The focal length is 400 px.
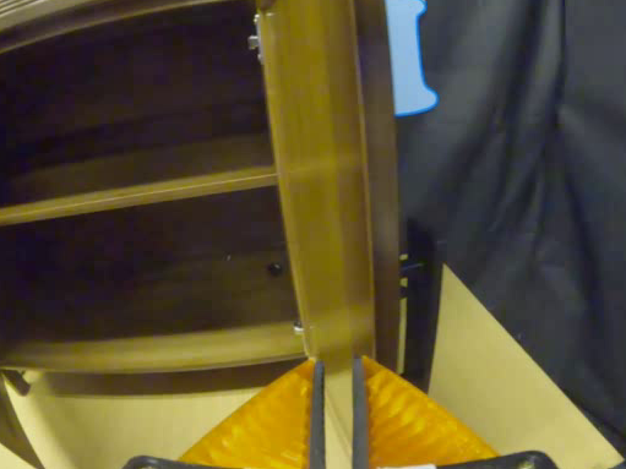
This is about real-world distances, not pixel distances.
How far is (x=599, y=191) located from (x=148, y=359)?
989mm

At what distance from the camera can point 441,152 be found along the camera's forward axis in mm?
847

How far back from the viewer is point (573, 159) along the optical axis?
80.6cm

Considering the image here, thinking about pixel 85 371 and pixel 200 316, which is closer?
pixel 85 371

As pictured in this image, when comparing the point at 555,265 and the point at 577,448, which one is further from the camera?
the point at 555,265

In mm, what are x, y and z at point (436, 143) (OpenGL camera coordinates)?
(283, 232, -840)

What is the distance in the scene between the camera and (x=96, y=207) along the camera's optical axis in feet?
1.20

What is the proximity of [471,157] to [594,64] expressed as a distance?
41.5 centimetres

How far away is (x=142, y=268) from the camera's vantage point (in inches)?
28.89

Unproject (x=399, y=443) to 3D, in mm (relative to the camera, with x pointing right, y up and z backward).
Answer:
(21, -62, -87)

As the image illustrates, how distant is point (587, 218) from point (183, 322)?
0.93 meters

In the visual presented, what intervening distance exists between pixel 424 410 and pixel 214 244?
71.6 cm

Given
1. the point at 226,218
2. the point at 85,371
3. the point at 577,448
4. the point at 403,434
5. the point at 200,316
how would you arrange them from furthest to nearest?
the point at 226,218, the point at 200,316, the point at 85,371, the point at 577,448, the point at 403,434

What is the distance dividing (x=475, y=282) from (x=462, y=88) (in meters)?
0.61

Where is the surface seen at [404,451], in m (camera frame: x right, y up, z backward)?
(0.022, -0.063, -0.083)

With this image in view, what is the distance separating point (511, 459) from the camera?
0.07 m

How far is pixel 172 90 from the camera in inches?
23.52

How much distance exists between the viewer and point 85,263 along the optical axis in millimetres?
747

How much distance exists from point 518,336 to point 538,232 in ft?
1.39

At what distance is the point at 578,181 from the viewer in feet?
2.64

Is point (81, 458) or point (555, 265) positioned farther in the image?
point (555, 265)

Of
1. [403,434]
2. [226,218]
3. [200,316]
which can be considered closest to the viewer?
[403,434]

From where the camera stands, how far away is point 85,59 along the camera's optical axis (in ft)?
1.76
